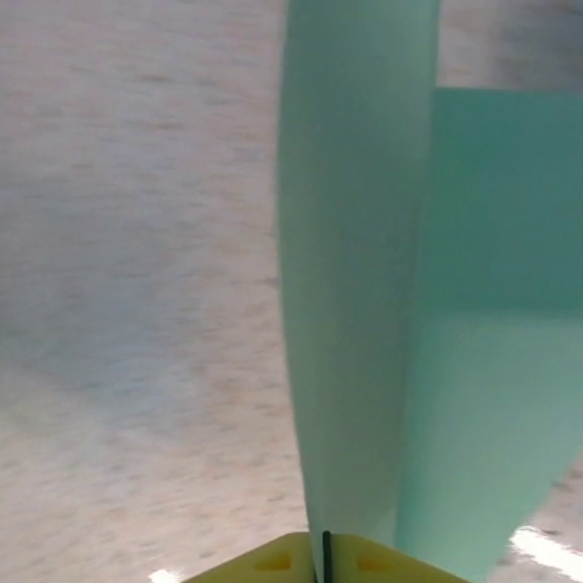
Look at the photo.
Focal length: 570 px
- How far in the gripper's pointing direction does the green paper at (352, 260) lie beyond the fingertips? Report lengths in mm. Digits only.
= 106
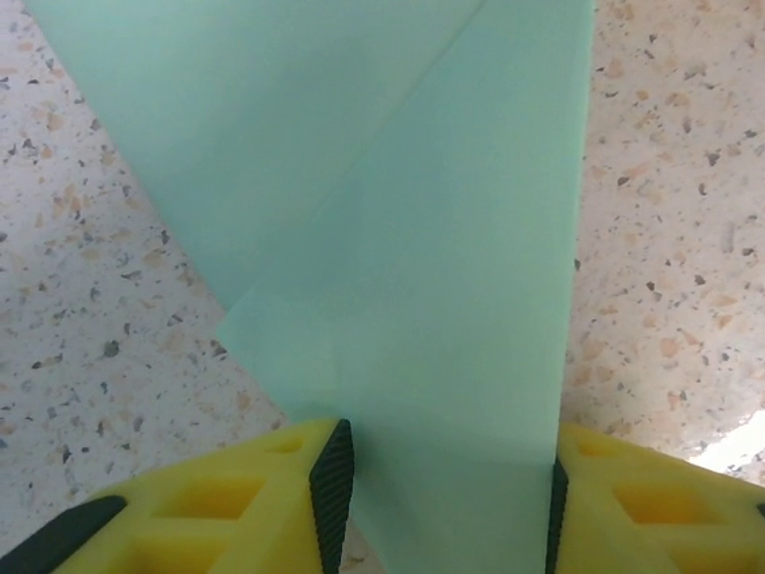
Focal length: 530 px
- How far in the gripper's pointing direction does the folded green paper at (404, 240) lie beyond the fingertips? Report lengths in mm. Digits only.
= 23
